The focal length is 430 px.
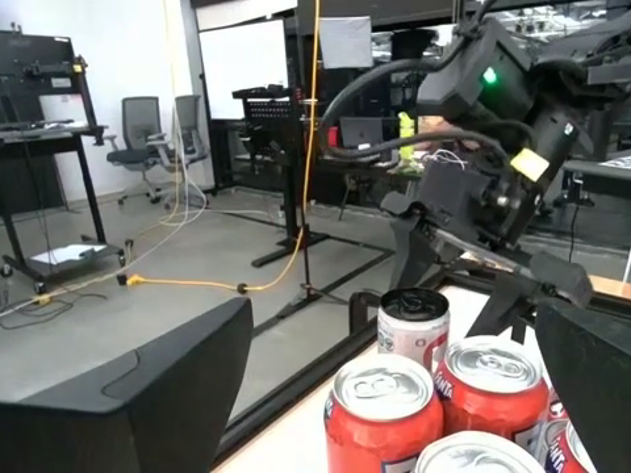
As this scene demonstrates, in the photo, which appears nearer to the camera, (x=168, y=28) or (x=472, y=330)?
(x=472, y=330)

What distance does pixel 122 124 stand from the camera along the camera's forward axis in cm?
441.2

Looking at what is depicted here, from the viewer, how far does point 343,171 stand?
235.5 centimetres

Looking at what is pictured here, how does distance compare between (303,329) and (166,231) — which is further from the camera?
(166,231)

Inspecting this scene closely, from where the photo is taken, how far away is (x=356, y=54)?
10.393ft

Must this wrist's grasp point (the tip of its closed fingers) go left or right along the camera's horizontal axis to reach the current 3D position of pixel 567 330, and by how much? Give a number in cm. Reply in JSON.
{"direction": "right", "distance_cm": 3.5}

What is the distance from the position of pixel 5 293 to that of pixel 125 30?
281.8 centimetres

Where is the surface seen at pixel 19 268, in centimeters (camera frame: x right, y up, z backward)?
(-196.6, -21.5, -299.2)

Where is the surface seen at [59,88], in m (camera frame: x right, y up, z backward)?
(-1.456, 0.847, -2.560)

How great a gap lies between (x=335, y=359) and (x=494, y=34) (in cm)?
37.8

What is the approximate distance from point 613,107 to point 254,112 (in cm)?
234.3

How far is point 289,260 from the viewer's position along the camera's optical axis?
3043mm

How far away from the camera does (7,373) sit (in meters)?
2.036

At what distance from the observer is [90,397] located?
2.41 inches

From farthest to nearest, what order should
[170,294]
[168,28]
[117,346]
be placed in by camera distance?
1. [168,28]
2. [170,294]
3. [117,346]

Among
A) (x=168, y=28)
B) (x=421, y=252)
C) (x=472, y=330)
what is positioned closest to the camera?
(x=472, y=330)

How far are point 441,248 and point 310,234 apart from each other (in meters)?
3.135

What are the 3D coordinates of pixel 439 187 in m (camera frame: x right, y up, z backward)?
(0.101, 0.040, -0.338)

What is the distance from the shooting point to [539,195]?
1.018 feet

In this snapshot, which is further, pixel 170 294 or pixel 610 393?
pixel 170 294

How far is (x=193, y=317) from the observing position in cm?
242.3

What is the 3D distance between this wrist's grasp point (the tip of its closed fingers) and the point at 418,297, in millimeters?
241

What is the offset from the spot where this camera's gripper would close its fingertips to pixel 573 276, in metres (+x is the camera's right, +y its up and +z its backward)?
(0.149, -0.006, -0.155)

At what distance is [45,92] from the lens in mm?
2518

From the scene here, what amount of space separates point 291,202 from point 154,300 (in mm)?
1102

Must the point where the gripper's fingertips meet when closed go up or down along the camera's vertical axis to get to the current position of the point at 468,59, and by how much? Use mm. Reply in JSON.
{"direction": "up", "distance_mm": 145}

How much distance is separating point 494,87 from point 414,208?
0.118m
